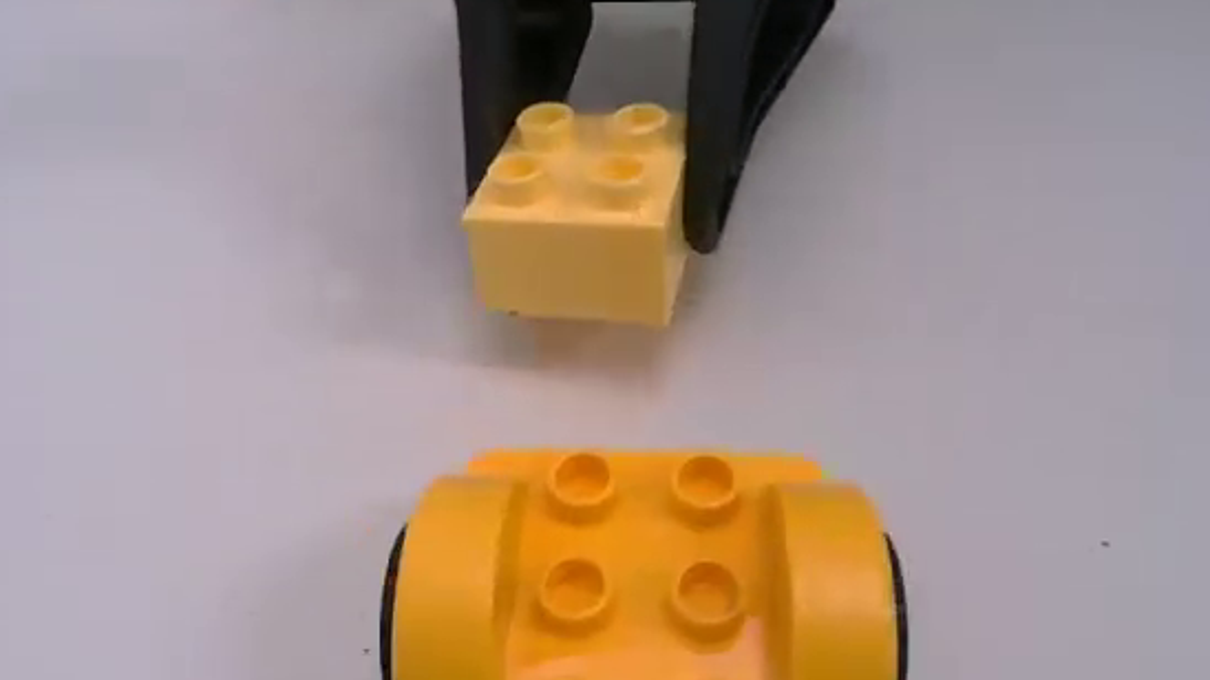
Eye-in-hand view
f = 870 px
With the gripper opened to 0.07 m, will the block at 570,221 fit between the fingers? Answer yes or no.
Yes
